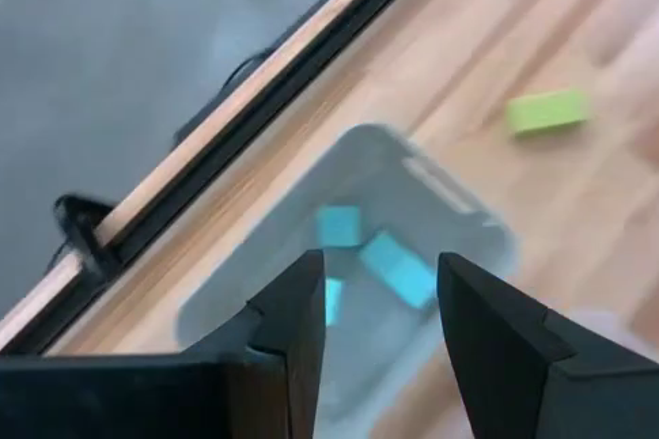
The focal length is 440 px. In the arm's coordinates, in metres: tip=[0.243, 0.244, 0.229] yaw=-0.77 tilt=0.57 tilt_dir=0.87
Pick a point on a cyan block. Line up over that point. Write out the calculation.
Cyan block: at (389, 260)
Where the gripper would land: (382, 291)
Gap right in the image: about 0.005 m
Gap up in the image: about 0.023 m
Image right, in the arm's axes = (cos(yaw), sin(yaw)) = (cos(-0.77), sin(-0.77)) = (0.718, -0.696)
Image up, in the arm's axes = (-sin(yaw), cos(yaw)) = (0.696, 0.718)
Move = gap right * image right + gap up * image up = 0.005 * (0.718, -0.696) + 0.023 * (0.696, 0.718) = (0.020, 0.013) m
Target = tip + move = (0.243, 0.244) + (0.020, 0.013) = (0.263, 0.257) m
Distance to move = sqrt(0.020^2 + 0.013^2) = 0.024 m
Lined up already (within 0.02 m)? 0.024 >= 0.02, so no
